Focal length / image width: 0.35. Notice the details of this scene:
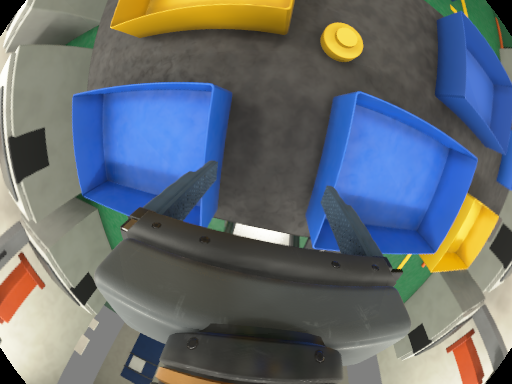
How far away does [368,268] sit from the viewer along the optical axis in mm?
70

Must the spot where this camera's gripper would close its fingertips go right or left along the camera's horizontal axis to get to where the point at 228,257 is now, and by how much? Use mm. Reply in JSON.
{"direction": "left", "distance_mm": 28}

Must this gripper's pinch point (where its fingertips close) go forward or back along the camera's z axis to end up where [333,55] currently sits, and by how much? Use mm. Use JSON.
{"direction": "forward", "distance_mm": 98}

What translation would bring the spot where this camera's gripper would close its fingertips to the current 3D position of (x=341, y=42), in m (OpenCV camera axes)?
(0.167, -0.311, 0.055)

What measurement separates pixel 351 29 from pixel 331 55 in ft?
0.30

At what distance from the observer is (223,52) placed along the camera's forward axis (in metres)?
0.35

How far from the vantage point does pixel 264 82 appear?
0.37 m

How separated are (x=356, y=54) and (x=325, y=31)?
8.8 cm

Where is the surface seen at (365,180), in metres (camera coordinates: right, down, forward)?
(0.306, -0.032, 0.439)

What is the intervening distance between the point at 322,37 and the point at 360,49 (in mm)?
93

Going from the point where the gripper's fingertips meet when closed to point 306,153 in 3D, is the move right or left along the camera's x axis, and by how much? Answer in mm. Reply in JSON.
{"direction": "right", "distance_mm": 110}

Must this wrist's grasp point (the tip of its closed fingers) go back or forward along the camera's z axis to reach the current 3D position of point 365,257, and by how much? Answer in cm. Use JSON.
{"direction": "back", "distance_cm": 13.0}

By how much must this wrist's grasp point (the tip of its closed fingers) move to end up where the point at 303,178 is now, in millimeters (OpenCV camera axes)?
(108, -24, 257)

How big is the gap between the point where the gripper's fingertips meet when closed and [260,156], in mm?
257

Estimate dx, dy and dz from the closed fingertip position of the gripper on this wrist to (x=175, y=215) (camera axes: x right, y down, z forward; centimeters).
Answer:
(-7.3, 2.8, -9.1)

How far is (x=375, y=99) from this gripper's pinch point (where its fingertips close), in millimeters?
251

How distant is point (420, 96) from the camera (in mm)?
311

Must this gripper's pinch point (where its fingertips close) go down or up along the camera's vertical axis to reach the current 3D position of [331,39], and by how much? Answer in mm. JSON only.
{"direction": "up", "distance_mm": 328}

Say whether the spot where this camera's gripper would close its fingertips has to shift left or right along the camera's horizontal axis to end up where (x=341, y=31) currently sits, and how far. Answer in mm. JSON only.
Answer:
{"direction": "right", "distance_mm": 169}

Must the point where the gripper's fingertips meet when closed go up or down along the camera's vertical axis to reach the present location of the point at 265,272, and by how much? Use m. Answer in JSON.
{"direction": "down", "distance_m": 0.041}
